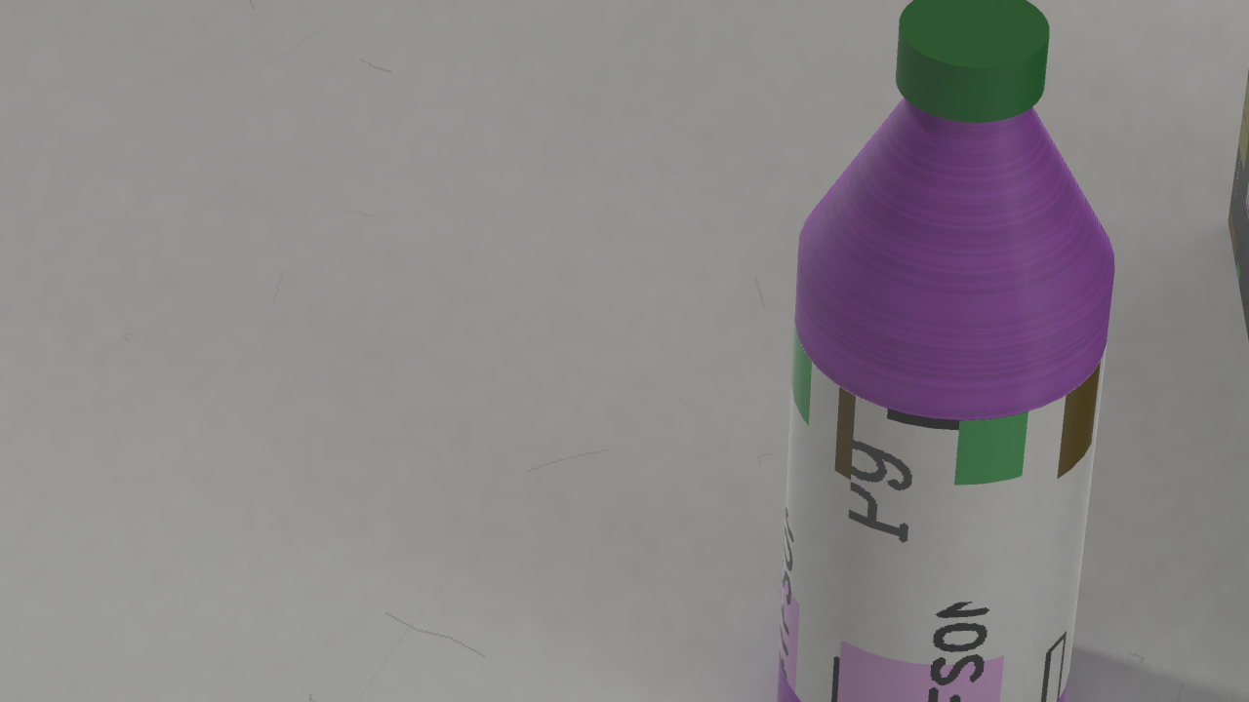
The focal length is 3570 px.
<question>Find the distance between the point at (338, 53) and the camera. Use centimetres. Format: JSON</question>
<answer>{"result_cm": 103.8}</answer>
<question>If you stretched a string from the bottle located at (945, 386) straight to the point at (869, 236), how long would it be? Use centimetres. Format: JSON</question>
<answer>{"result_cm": 3.4}</answer>
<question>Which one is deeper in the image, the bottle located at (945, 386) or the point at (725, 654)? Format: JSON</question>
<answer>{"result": "point at (725, 654)"}</answer>
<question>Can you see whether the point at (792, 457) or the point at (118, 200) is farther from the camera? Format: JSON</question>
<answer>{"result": "point at (118, 200)"}</answer>
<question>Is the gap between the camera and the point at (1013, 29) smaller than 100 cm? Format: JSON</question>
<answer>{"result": true}</answer>
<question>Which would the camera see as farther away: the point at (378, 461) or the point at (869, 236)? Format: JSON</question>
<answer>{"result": "point at (378, 461)"}</answer>
